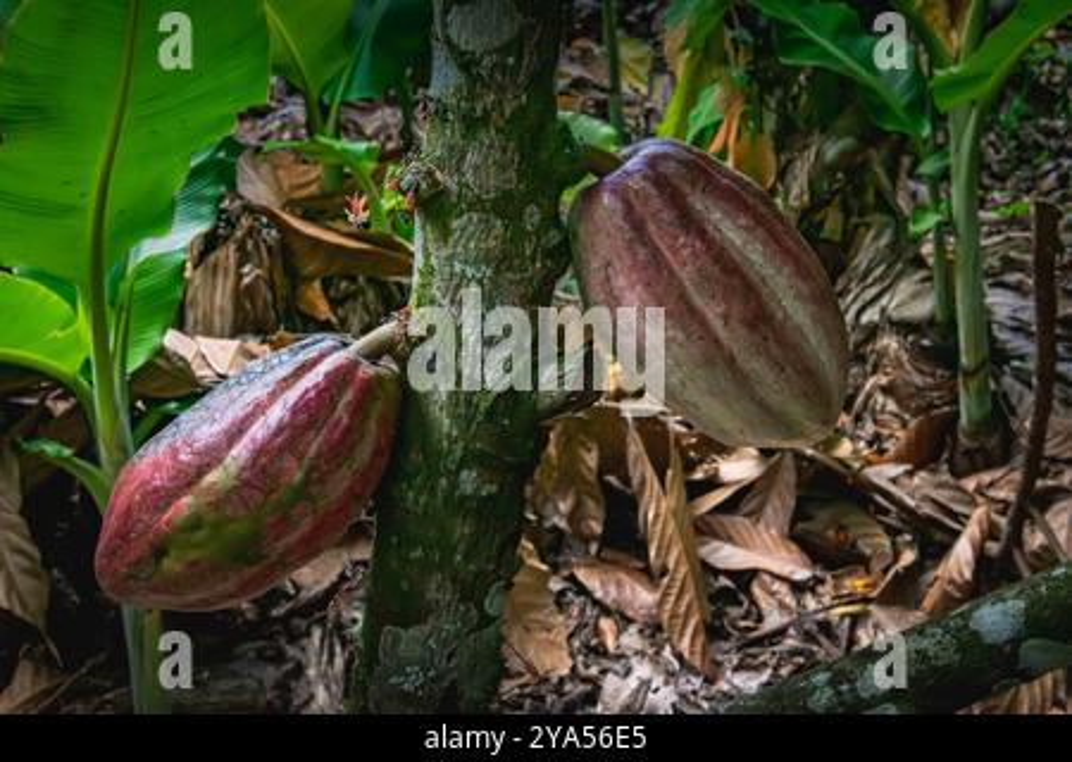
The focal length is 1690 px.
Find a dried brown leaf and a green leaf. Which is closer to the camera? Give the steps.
Dried brown leaf: at (672, 551), depth ≈ 141.6 cm
Green leaf: at (172, 251), depth ≈ 128.2 cm
Compare the depths: 128.2 < 141.6
Closer to the camera: green leaf
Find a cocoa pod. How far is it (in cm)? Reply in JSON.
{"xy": [718, 294], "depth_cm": 92.3}
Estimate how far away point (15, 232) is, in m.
1.077
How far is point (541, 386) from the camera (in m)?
0.973
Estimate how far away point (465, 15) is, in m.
0.923
